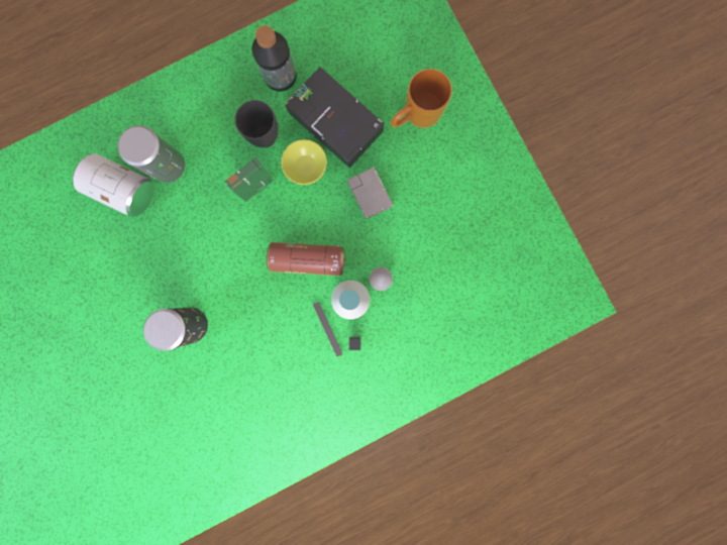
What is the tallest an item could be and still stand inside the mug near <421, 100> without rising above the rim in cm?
About 7.9 cm

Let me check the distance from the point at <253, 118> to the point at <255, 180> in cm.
About 12.6 cm

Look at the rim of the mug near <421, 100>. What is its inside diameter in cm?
About 7.0 cm

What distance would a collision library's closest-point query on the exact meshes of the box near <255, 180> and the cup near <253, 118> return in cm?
About 3.6 cm

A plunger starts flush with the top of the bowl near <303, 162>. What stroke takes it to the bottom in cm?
About 2.6 cm

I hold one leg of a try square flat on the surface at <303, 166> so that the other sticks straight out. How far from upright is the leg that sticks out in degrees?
About 0 degrees

